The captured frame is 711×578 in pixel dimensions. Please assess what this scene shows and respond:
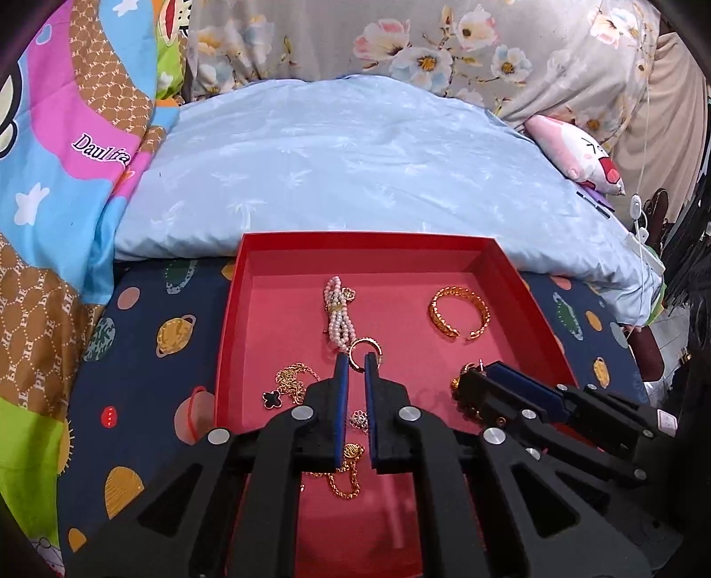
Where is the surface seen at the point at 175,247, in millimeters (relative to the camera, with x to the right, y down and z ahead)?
(-170, -39, 216)

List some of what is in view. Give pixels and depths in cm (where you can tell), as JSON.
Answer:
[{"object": "small gold ring earring", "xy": [365, 351]}, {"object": "red tray", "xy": [502, 267], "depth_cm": 23.7}, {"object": "black clover", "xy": [285, 387], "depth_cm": 17.7}, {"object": "pearl strand", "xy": [339, 318]}]

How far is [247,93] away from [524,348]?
0.852 meters

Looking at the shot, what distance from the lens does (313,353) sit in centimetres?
19.8

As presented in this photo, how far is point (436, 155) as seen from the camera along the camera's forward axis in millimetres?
424

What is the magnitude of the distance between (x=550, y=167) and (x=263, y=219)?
88.4cm

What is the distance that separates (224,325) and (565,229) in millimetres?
495

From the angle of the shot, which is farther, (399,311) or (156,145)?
(156,145)

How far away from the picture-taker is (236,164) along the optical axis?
0.991 feet

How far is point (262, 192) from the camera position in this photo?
268mm

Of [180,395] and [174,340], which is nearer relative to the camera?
[180,395]

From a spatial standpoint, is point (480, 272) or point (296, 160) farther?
point (296, 160)

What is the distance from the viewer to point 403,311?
235 mm

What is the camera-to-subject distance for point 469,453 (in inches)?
2.53

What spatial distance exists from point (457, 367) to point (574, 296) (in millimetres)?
246

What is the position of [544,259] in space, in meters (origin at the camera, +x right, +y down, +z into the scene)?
(0.239, -0.037, 0.288)

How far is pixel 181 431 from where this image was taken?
14.1cm

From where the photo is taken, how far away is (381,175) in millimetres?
329
